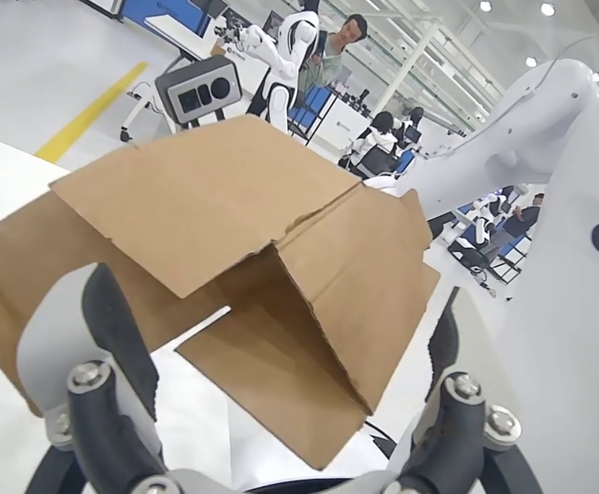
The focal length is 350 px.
What's the camera's distance to pixel [579, 295]? No need to be exact. -> 28 cm.
What's the camera's distance to pixel [365, 453]? No need to be exact. -> 82 cm.
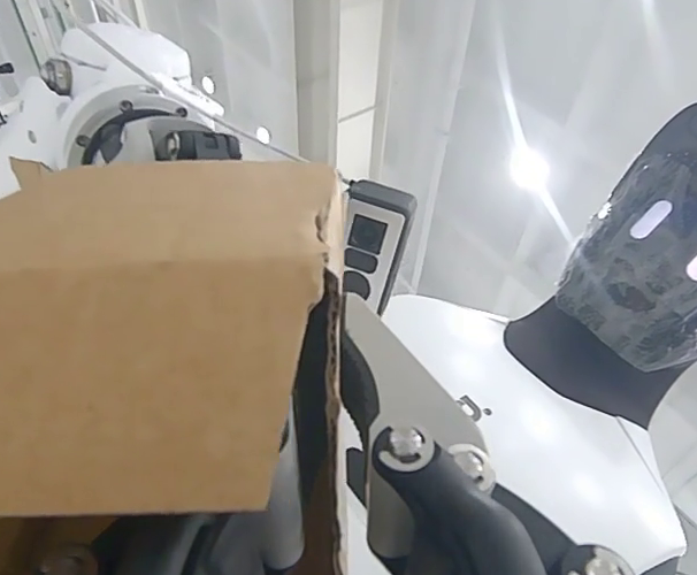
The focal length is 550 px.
What's the camera's distance to pixel [234, 367]? No need to be exact. -> 8 cm.
What's the camera's distance to pixel [385, 549]? No need to be exact. -> 9 cm.
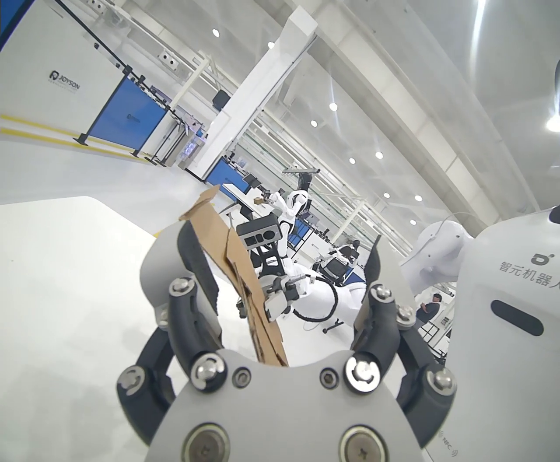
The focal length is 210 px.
What's the camera's distance to pixel [317, 356]? No need to be exact. -> 209 cm.
What's the camera's distance to pixel [254, 100]? No need to be exact. -> 440 cm.
